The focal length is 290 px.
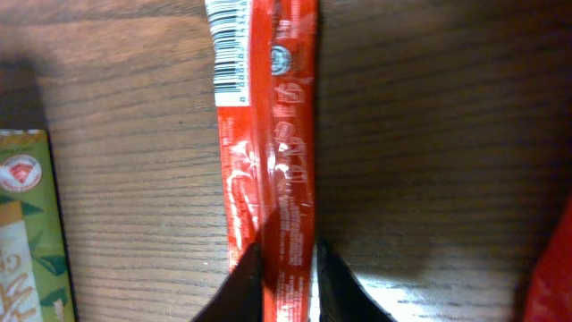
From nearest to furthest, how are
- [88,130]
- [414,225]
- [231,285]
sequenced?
[231,285] < [414,225] < [88,130]

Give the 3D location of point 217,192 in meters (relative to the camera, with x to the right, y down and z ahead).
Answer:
(-0.024, 0.012, 0.106)

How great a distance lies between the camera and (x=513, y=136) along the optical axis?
0.076m

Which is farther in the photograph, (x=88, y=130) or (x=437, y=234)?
(x=88, y=130)

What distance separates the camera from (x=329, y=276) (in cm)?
6.8

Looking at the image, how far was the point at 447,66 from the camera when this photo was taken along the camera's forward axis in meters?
0.078

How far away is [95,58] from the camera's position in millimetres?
111

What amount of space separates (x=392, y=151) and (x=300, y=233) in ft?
0.122

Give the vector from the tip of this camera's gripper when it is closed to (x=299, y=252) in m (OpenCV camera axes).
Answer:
(0.005, -0.006, -0.005)

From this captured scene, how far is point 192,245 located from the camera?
0.114 meters

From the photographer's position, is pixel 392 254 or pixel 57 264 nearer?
pixel 392 254

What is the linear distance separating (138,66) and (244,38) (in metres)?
0.048

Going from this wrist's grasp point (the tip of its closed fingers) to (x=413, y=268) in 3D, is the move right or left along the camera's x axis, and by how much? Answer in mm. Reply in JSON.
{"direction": "right", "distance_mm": 41}

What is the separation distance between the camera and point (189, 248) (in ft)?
0.377

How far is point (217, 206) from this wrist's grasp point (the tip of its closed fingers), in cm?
3.2

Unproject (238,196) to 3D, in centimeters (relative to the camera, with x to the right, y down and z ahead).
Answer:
(-1.5, 1.2, 9.3)

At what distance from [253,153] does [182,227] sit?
0.049m

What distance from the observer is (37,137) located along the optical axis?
12.0cm

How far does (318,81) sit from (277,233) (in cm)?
4.8

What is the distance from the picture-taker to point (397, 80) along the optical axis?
8.2 cm

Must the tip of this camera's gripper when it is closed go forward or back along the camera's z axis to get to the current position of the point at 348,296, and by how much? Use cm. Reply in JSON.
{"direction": "back", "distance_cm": 3.5}

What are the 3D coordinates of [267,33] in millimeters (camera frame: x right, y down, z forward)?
(-4, -36, 82)

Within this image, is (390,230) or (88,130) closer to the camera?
(390,230)

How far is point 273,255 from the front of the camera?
0.294 ft

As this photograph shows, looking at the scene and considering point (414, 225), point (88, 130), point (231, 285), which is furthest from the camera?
point (88, 130)

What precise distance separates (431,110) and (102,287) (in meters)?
0.155
